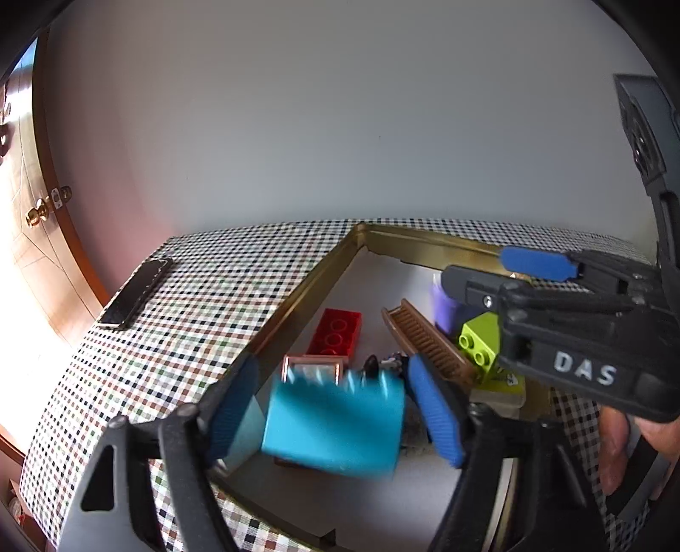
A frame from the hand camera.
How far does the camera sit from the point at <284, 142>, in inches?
13.3 in.
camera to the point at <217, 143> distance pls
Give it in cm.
34.1 cm.
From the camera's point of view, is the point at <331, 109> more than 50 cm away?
No.
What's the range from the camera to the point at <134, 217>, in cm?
42.9 cm.
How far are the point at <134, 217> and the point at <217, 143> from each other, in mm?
275 mm.
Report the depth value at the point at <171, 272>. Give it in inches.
13.0 in.
